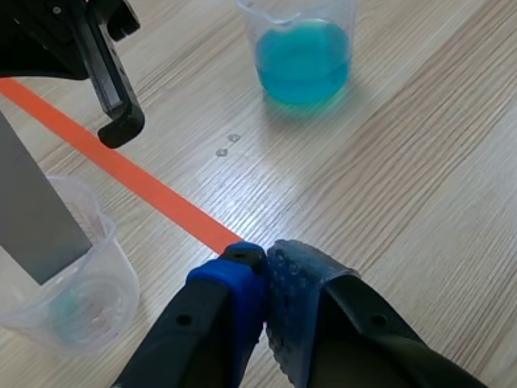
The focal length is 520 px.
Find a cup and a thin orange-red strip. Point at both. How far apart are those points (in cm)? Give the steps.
Cup: at (301, 67), depth ≈ 39.2 cm
Thin orange-red strip: at (166, 200), depth ≈ 39.6 cm
Offset across the image ≈ 14.4 cm
Depth offset = 39.6 - 39.2 = 0.4 cm
Total distance = √(offset across the image² + depth offset²) = √(14.4² + 0.4²) = 14.4 cm
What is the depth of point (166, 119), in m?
0.45
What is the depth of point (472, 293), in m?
0.32
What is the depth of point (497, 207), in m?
0.35
